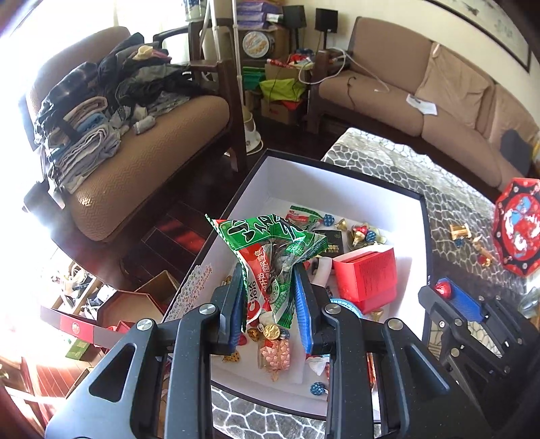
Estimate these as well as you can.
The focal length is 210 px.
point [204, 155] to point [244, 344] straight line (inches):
27.0
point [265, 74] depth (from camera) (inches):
47.1
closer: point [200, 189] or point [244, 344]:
point [244, 344]
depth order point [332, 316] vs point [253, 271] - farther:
point [253, 271]
